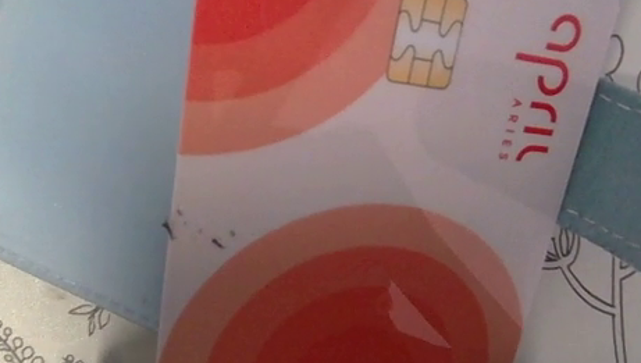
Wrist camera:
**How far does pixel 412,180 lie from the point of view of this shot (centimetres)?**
approx. 7.8 cm

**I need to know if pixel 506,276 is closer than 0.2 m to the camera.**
yep

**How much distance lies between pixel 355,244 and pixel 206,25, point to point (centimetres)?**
approx. 3.3 cm

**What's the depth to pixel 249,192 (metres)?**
approx. 0.073 m

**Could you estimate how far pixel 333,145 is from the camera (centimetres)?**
approx. 7.3 cm

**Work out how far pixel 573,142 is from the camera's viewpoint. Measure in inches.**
approx. 3.2 in

